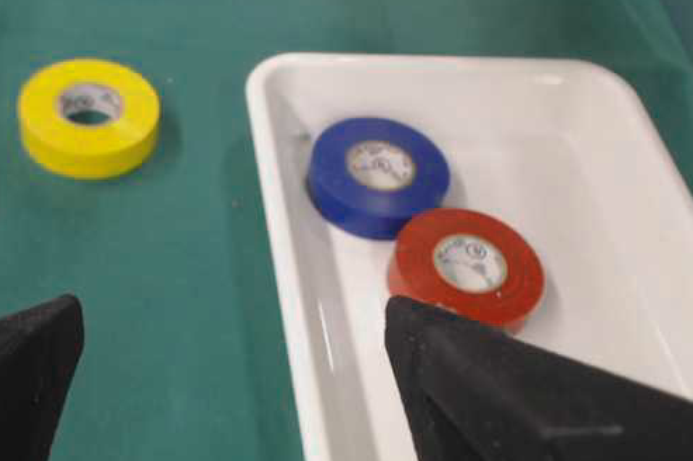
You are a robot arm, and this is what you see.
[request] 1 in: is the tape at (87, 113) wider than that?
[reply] yep
